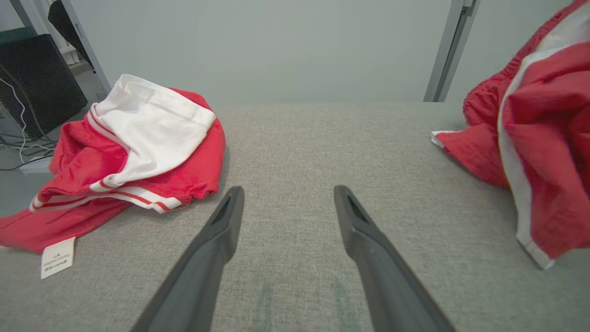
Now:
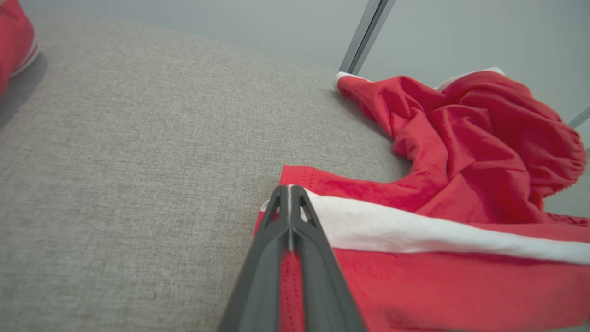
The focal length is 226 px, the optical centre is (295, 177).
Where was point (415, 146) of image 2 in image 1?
moved
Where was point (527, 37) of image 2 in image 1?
out of view
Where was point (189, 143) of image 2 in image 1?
[326, 189]
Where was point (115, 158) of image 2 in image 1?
[286, 204]
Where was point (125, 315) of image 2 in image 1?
[318, 298]
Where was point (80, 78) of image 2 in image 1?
[250, 154]
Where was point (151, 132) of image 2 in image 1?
[301, 184]
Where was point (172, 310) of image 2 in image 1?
[344, 298]
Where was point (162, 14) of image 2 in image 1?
[267, 89]
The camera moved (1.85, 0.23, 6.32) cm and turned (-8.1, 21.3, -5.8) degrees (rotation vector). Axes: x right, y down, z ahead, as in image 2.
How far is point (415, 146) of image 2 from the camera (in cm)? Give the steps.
In image 1: it moved, so can't triangulate
Depth ≈ 17.8 cm
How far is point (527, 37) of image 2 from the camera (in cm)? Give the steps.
In image 1: out of view, so can't triangulate
Depth ≈ 61.9 cm
